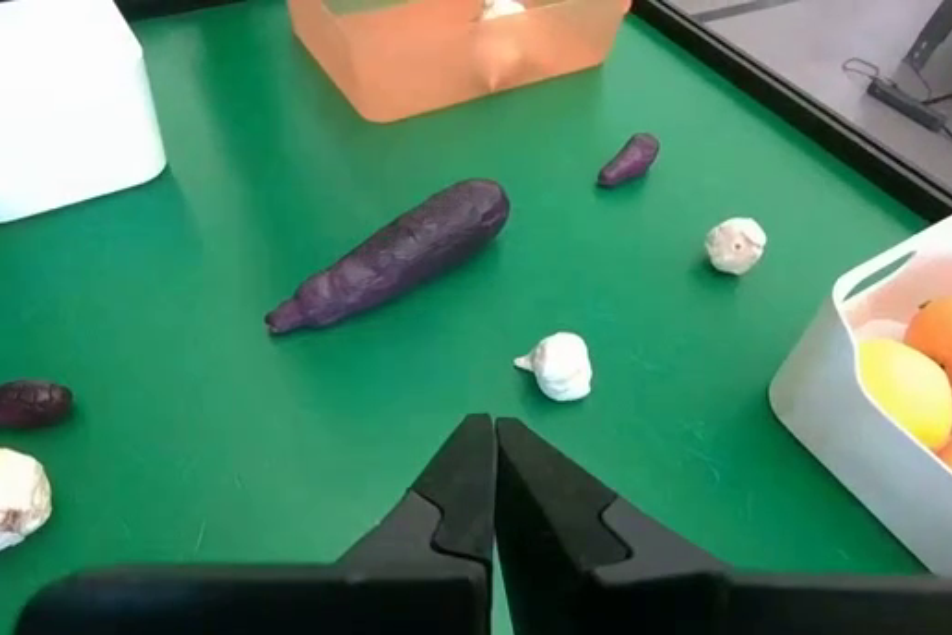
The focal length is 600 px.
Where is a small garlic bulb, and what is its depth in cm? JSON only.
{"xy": [737, 239], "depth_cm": 36.4}
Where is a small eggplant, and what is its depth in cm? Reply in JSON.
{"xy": [630, 165], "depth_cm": 41.9}
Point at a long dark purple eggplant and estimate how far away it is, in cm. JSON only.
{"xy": [436, 233], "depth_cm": 34.2}
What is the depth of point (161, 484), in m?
0.28
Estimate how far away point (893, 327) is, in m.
0.33
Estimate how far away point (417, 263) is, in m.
0.34
